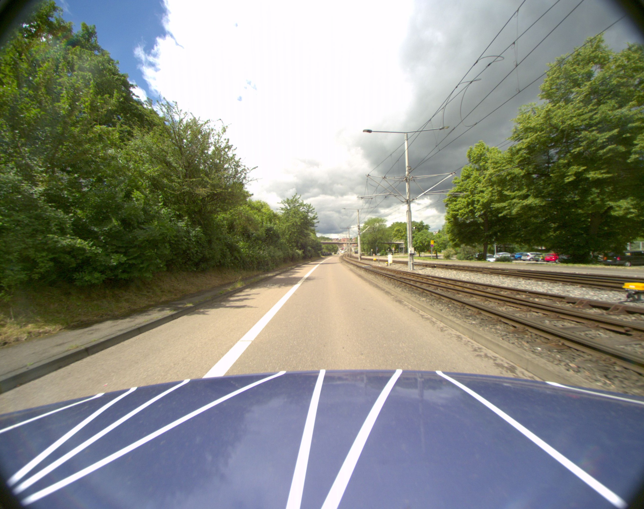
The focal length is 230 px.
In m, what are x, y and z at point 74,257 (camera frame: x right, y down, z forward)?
(-6.29, 0.01, 5.71)

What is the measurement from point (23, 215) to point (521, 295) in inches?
516

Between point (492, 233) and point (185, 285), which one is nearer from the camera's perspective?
point (185, 285)

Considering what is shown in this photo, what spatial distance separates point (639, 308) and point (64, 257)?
13.4 meters

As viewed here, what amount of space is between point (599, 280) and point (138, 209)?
16.9 meters

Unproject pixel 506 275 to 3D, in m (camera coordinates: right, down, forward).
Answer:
(9.67, 0.97, 11.94)

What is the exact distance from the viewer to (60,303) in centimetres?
559

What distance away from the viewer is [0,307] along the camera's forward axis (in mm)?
4294

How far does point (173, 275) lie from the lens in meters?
9.91

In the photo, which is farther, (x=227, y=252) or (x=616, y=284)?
(x=227, y=252)

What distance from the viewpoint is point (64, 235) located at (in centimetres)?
526

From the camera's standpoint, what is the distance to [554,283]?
29.2ft

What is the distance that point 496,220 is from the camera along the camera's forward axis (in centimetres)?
2752

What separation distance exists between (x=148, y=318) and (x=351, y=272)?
15.8m

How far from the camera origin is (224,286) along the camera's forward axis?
11.8 meters

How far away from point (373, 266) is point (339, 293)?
16.0m

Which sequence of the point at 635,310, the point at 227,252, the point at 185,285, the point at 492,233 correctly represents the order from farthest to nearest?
the point at 492,233 > the point at 227,252 > the point at 185,285 > the point at 635,310

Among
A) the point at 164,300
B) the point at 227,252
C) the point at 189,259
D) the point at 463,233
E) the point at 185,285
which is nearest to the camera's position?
the point at 164,300

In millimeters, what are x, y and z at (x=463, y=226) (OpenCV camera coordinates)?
(17404, -3756, 28079)

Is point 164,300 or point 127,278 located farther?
point 164,300

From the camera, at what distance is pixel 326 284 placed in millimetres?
12319

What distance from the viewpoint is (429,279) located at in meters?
12.4

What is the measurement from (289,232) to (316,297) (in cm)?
2691
